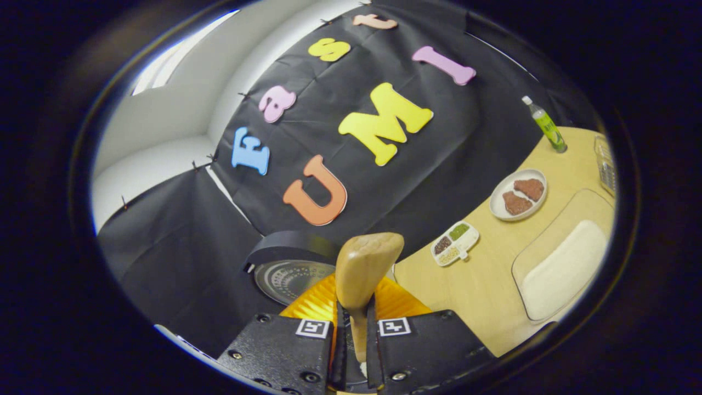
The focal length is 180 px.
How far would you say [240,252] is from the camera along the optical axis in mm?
765

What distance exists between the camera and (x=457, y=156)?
598 millimetres

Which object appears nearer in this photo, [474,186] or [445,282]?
[445,282]

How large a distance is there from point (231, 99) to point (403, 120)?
3.797 feet

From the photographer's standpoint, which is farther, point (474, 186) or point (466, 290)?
point (474, 186)

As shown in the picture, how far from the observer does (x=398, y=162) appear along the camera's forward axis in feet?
2.277

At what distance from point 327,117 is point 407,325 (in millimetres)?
846

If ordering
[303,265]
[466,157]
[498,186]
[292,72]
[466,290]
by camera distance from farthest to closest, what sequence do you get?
[292,72], [466,157], [498,186], [466,290], [303,265]

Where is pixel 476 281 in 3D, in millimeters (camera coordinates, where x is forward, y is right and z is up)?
(291, 296, -214)

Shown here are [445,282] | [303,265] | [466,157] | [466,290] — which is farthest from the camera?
[466,157]

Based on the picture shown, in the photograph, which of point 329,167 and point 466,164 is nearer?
point 466,164

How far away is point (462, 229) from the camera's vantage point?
500 mm

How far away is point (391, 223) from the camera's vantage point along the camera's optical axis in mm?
743

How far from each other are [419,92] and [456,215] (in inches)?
24.39

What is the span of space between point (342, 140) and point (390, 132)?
8.44 inches

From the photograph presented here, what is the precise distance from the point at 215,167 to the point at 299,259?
1244 mm

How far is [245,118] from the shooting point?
0.816 metres

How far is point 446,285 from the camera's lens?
1.198ft

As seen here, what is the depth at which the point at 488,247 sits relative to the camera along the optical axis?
344mm

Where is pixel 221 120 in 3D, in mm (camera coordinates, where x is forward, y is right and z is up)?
(884, -925, 649)

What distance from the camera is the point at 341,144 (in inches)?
29.18

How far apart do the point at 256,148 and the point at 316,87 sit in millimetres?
493

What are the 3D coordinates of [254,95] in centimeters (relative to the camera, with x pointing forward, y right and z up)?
(75.7, -57.5, 71.9)
